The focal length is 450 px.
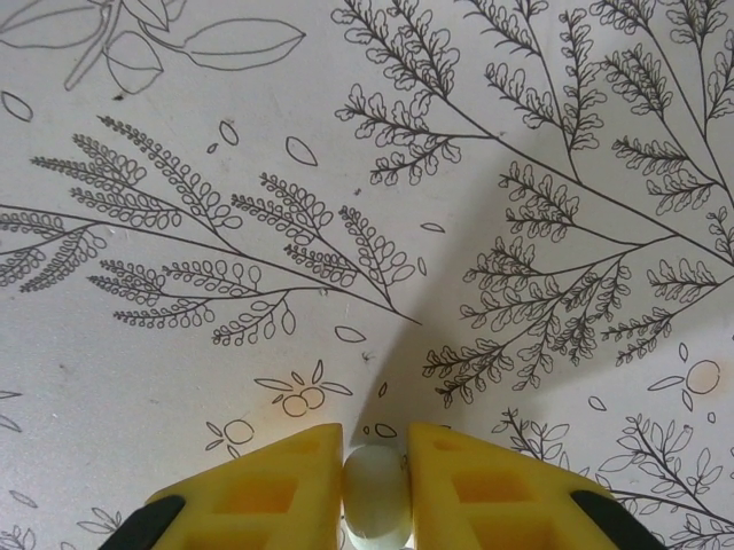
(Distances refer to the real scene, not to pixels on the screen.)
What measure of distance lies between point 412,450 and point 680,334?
71 millimetres

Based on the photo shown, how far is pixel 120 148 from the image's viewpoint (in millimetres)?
78

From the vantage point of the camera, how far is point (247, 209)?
3.29 inches

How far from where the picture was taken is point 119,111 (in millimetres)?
77

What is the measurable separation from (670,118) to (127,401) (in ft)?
0.41

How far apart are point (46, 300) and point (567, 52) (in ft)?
0.36

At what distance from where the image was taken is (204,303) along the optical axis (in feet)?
0.28

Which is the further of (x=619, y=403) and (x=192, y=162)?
(x=619, y=403)

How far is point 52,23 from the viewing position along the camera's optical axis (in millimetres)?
73

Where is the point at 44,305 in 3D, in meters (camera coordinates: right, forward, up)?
(-0.060, 0.082, -0.006)

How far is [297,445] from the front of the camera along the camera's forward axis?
8.0cm

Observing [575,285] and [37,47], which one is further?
[575,285]

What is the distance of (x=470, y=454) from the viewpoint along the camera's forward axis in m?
0.07

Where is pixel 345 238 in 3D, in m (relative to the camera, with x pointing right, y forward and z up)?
(-0.005, 0.088, 0.007)

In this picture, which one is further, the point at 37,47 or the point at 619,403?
the point at 619,403

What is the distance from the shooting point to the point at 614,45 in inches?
3.44

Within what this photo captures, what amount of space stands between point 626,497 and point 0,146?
0.15m
